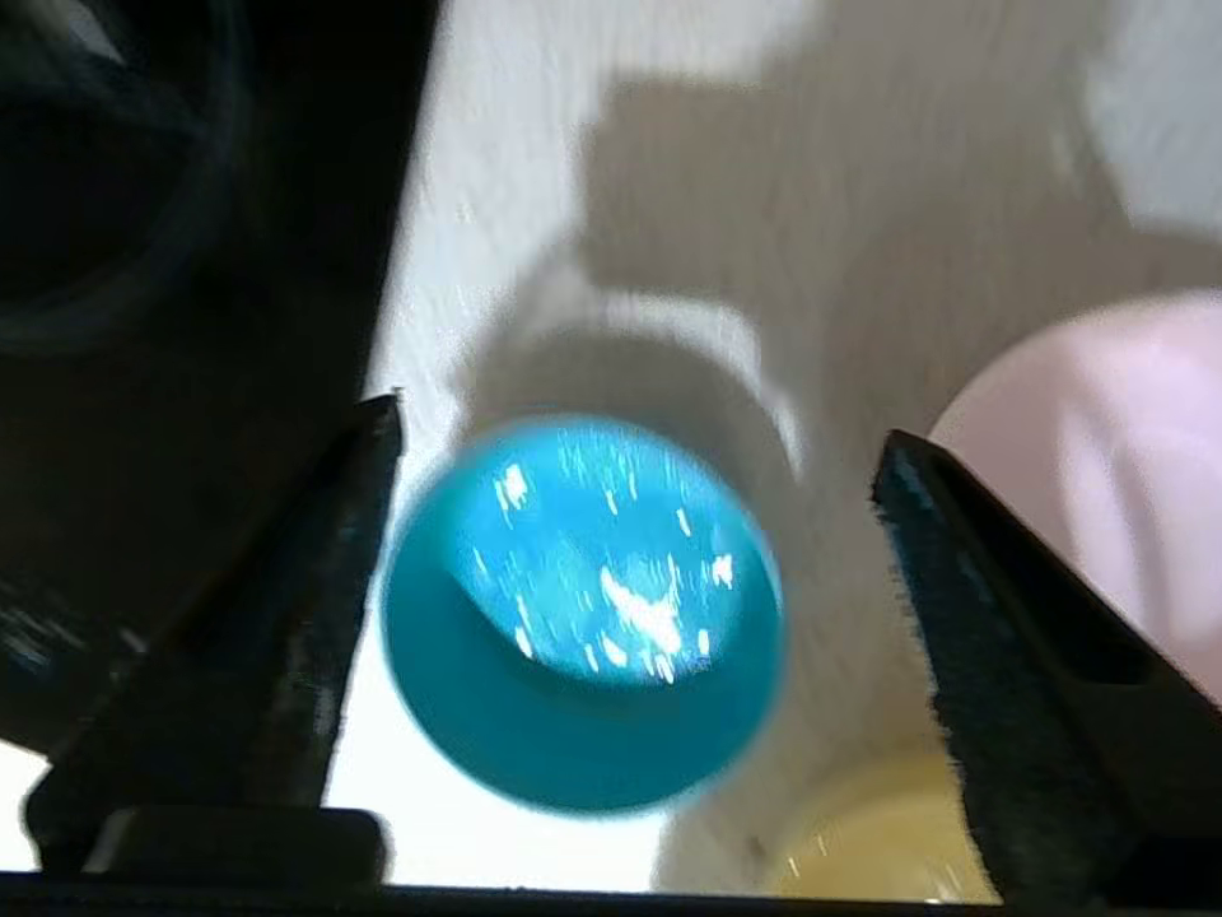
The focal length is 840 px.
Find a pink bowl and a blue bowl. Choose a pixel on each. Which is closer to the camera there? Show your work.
Pink bowl: at (1170, 511), depth ≈ 24.0 cm
Blue bowl: at (582, 625), depth ≈ 27.2 cm
Compare the depths: 24.0 < 27.2
Closer to the camera: pink bowl
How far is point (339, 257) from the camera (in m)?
0.273
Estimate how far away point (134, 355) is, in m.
0.295
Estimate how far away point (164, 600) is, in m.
0.316
